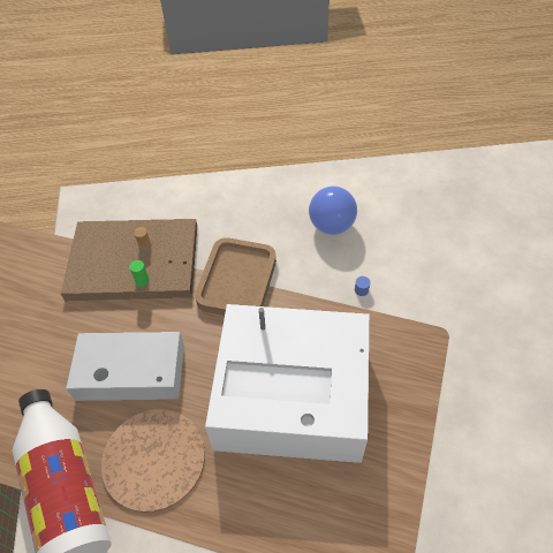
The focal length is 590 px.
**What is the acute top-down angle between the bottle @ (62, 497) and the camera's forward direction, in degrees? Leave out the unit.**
23

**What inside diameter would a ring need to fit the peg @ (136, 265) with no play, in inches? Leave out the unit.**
0.7

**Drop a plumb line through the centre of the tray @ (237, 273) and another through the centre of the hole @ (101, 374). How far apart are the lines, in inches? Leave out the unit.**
7.6

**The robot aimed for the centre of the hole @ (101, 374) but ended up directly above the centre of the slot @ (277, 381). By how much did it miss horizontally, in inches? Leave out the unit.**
7.4

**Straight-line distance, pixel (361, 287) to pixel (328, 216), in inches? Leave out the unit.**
3.8

